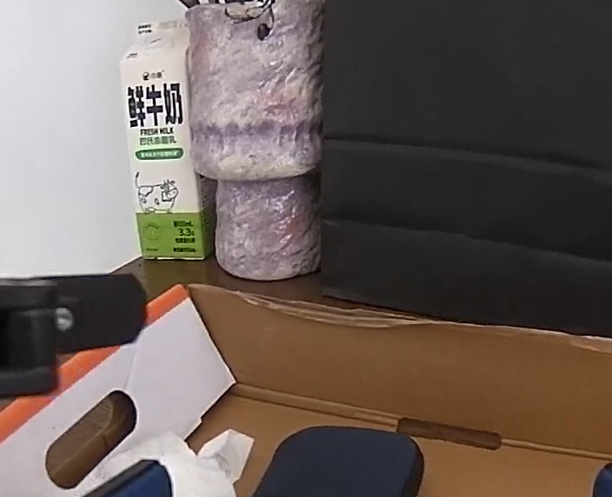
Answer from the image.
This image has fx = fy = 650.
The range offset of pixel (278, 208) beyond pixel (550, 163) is 14.6 cm.
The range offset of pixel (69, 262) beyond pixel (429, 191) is 43.1 cm.
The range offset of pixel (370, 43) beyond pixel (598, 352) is 16.8 cm.
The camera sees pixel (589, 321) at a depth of 42.5 cm.
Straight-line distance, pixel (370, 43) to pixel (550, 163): 15.7 cm.
